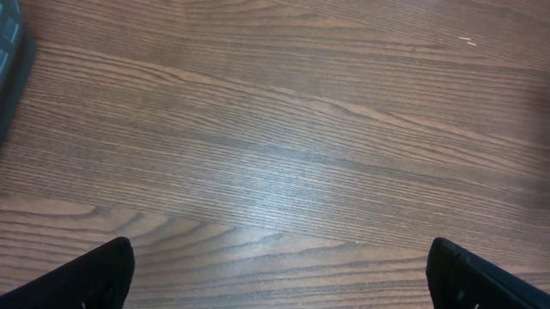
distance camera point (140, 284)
The camera is 0.254m from point (140, 284).
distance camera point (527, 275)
The camera is 0.323m from point (527, 275).
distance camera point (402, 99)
The camera is 0.353m from point (402, 99).
